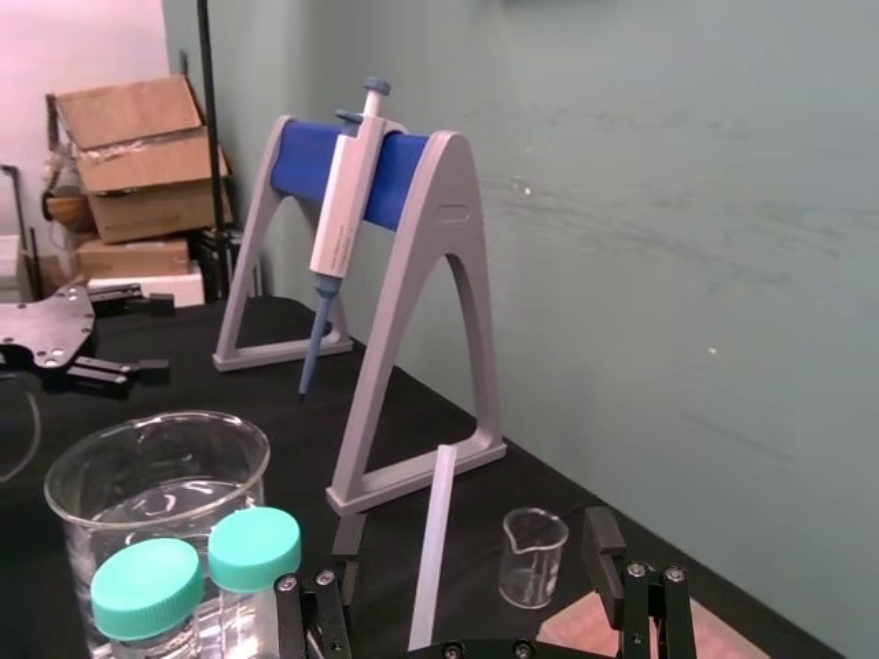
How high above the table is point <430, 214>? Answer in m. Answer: 0.221
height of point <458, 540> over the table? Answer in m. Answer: 0.000
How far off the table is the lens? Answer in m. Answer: 0.278
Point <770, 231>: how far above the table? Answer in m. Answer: 0.202
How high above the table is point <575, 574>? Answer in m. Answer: 0.000
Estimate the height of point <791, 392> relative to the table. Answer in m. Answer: 0.047
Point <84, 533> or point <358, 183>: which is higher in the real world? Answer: point <358, 183>
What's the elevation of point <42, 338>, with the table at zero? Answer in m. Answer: 0.125
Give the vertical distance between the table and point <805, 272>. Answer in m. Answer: 0.170
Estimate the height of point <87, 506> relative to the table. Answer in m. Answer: 0.099
